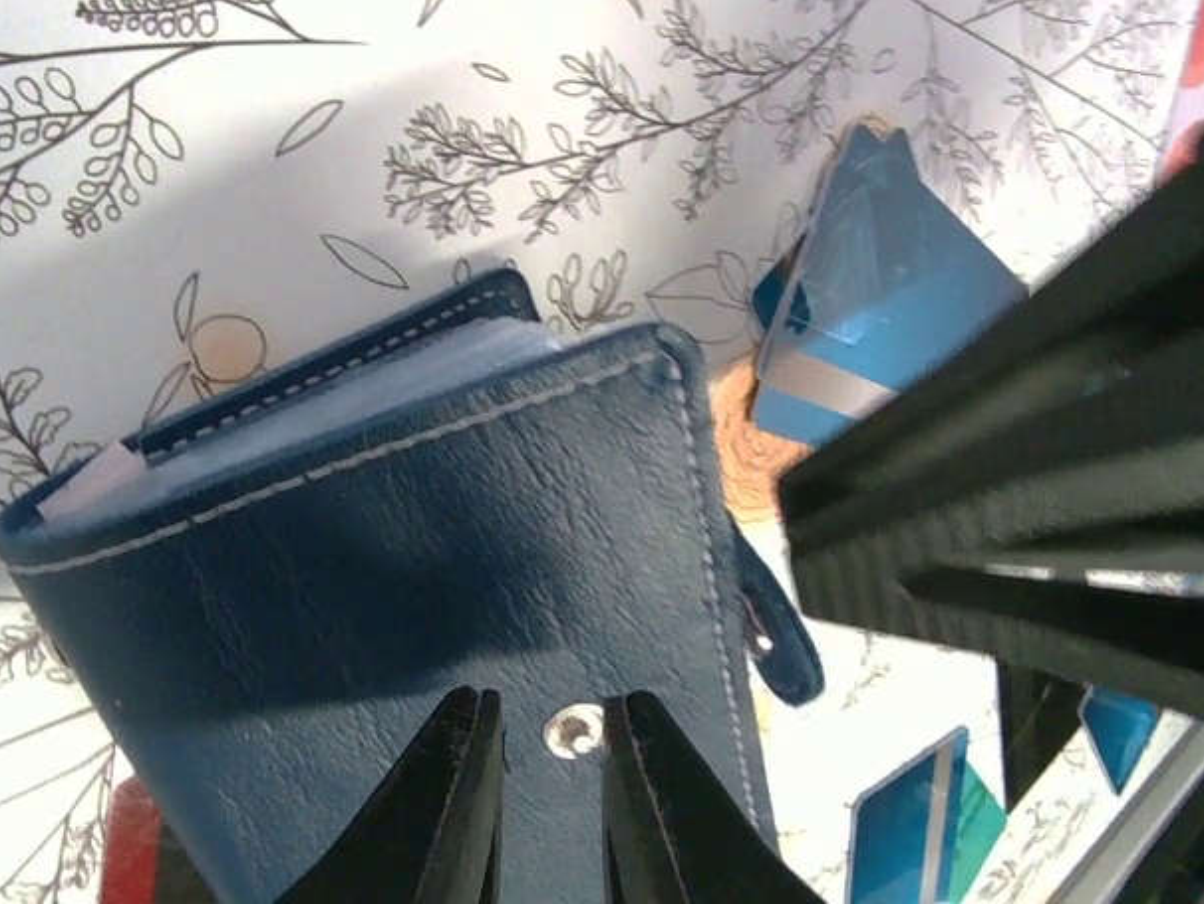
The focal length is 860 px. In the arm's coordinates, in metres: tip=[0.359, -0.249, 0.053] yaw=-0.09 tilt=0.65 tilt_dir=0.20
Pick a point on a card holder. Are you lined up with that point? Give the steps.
Card holder: pixel (390, 547)
Going straight down, the gripper lands at: (511, 698)
Gap right in the picture: about -0.012 m
Gap up in the picture: about 0.021 m
Picture right, in the arm's axes = (cos(yaw), sin(yaw)) = (cos(-0.09), sin(-0.09)) = (0.996, -0.090)
Picture up, in the arm's axes = (-sin(yaw), cos(yaw)) = (0.090, 0.996)
Move = gap right * picture right + gap up * picture up = -0.012 * (0.996, -0.090) + 0.021 * (0.090, 0.996) = (-0.010, 0.022) m
Goal = tip + move = (0.359, -0.249) + (-0.010, 0.022) = (0.349, -0.227) m
Distance to move = sqrt((-0.010)^2 + 0.022^2) = 0.024 m
Lined up (within 0.02 m)? 0.024 >= 0.02, so no
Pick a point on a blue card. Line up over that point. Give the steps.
Blue card: pixel (877, 308)
Going straight down, the gripper lands at: (511, 698)
Gap right in the picture: about 0.113 m
Gap up in the picture: about 0.033 m
Picture right, in the arm's axes = (cos(yaw), sin(yaw)) = (cos(-0.09), sin(-0.09)) = (0.996, -0.090)
Picture up, in the arm's axes = (-sin(yaw), cos(yaw)) = (0.090, 0.996)
Move = gap right * picture right + gap up * picture up = 0.113 * (0.996, -0.090) + 0.033 * (0.090, 0.996) = (0.116, 0.023) m
Goal = tip + move = (0.359, -0.249) + (0.116, 0.023) = (0.475, -0.226) m
Distance to move = sqrt(0.116^2 + 0.023^2) = 0.118 m
Lined up before the move (within 0.02 m)? 0.118 >= 0.02, so no
